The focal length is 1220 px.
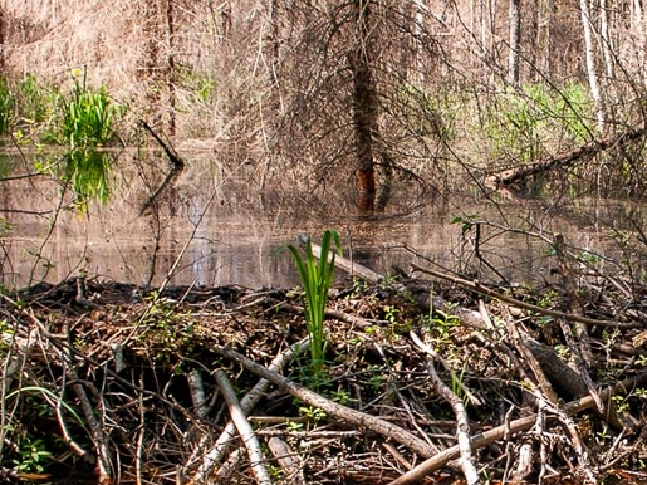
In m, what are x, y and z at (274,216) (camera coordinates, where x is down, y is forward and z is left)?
(-0.22, 10.89, 0.40)

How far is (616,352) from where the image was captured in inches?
198

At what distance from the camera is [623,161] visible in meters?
10.0

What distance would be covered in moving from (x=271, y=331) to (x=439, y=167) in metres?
6.19

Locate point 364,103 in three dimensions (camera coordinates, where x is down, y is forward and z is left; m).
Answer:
(-1.20, 10.81, -0.38)

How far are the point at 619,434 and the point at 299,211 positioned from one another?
662 centimetres

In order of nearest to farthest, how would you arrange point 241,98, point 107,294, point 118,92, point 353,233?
point 107,294, point 353,233, point 241,98, point 118,92

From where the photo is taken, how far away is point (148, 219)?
1101cm

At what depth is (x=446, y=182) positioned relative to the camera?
12.0 m

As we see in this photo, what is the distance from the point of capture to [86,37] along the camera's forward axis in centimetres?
1958

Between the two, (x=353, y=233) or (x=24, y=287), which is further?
(x=353, y=233)

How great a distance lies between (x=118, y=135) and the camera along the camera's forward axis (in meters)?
18.6

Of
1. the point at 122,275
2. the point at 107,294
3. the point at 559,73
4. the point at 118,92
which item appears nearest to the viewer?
the point at 107,294

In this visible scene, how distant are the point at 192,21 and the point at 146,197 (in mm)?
6955

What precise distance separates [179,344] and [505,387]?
132 centimetres

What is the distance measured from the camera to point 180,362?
5042 mm

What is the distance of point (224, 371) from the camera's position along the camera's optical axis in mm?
5025

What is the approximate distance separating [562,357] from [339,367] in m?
0.92

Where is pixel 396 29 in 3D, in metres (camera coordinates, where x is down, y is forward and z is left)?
(-1.80, 10.55, -0.63)

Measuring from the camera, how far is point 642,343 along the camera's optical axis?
5022mm

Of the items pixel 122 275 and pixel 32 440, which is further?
pixel 122 275

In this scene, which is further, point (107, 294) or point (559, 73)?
point (559, 73)

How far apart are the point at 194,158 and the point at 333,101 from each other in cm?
717
